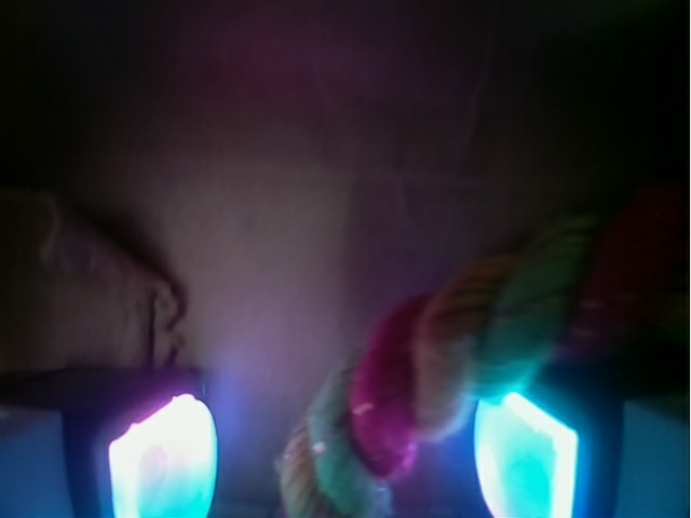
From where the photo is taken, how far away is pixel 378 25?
0.289ft

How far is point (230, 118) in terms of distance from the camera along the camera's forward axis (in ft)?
0.312

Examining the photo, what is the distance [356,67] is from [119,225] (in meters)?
0.077

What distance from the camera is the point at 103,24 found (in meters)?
0.091

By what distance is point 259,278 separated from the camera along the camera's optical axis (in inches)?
3.83

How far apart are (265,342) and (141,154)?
6.2 cm

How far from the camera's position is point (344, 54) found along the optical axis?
0.297 ft

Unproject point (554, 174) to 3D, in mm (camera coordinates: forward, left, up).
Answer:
(91, -60, 24)

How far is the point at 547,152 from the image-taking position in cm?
9.1

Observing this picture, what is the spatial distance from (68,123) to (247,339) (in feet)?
0.264

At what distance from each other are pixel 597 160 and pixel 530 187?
2.0 centimetres

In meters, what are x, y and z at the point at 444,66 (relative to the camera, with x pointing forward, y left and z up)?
(0.090, -0.030, 0.051)

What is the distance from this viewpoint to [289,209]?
0.317 ft

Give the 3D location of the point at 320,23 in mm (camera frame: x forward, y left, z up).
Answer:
(89, 2, 62)

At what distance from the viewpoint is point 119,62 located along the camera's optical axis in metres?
0.094

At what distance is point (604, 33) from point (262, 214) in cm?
10.4

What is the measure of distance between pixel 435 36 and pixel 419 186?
38mm

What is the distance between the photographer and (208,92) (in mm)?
94
